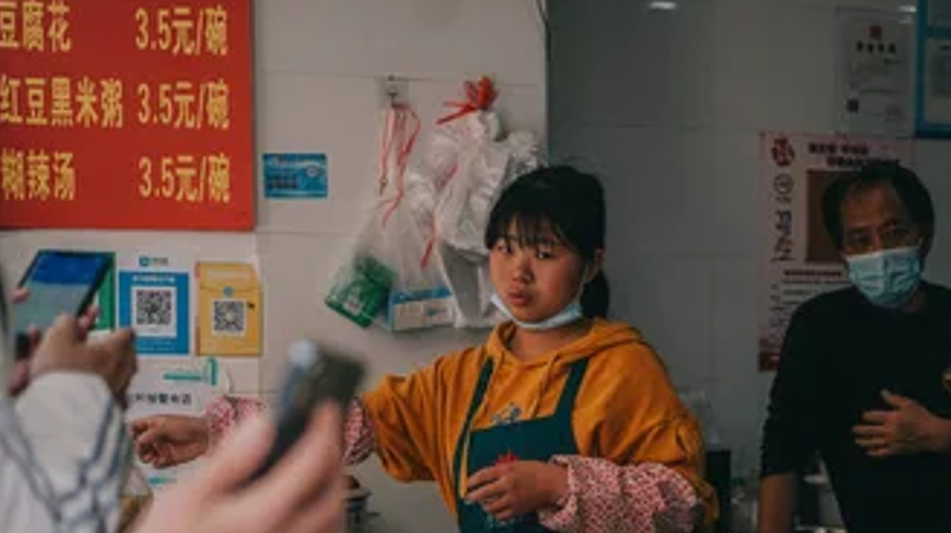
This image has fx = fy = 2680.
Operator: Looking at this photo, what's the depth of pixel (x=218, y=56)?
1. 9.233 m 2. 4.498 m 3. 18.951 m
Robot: 2
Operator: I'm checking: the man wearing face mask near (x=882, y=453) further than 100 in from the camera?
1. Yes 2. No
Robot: 1
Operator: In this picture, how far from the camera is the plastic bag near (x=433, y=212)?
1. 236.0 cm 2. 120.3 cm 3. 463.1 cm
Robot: 3
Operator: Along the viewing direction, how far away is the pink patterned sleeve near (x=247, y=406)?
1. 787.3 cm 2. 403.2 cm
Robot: 2
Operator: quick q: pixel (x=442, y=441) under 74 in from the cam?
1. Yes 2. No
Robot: 2
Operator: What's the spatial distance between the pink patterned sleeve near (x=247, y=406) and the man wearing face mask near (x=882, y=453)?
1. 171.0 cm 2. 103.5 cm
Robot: 2
